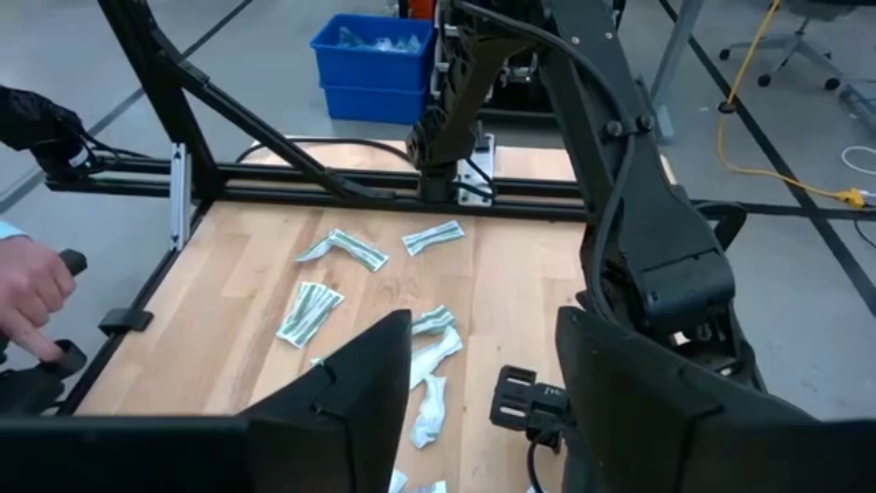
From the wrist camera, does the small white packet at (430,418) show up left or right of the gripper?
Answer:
left
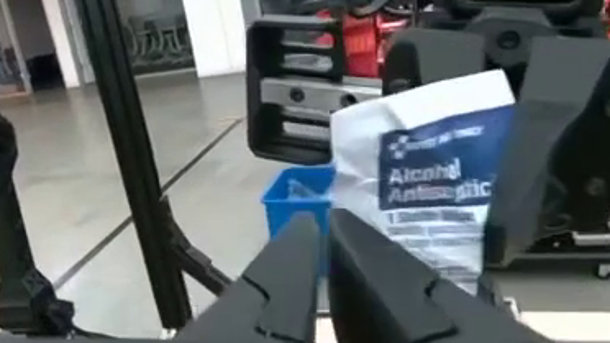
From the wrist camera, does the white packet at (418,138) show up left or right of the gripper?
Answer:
right
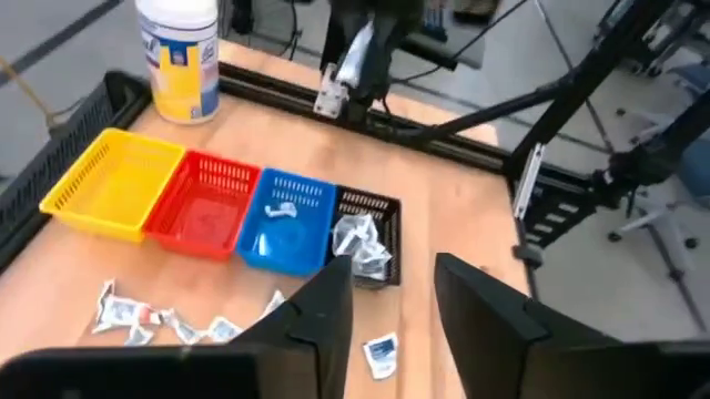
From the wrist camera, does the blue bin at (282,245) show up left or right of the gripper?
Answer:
left
